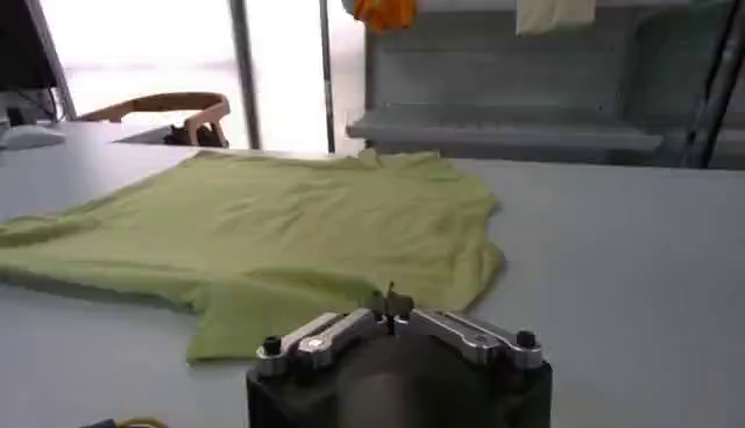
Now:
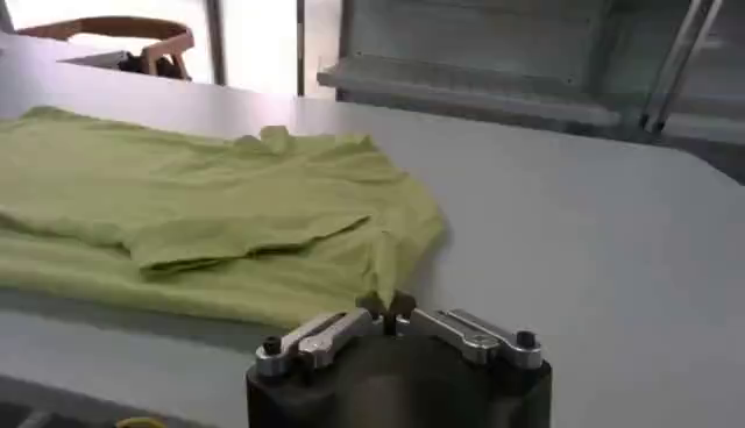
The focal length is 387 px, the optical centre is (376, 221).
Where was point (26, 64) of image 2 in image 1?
[84, 149]
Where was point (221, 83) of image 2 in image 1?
[256, 145]
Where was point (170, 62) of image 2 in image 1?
[209, 129]
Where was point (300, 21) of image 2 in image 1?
[327, 78]
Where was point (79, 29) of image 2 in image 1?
[132, 109]
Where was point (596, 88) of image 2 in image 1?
[631, 114]
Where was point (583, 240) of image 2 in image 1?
[655, 285]
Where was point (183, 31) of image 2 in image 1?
[220, 100]
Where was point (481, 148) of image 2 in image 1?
[522, 189]
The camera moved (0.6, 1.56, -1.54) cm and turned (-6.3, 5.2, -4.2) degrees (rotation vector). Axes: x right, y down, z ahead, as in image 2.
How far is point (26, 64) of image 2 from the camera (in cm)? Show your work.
In image 1: (84, 149)
Lens distortion: small
Without the rotation = (84, 149) rotated by (6.3, -5.2, 4.2) degrees = (22, 71)
Parallax in y = 71 - 64 = 7 px, too small to triangulate
Depth ≈ 72.3 cm
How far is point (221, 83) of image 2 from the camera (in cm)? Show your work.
In image 1: (256, 145)
Lens distortion: small
Without the rotation = (256, 145) rotated by (6.3, -5.2, 4.2) degrees = (220, 86)
Parallax in y = 86 - 83 = 3 px, too small to triangulate
Depth ≈ 190.9 cm
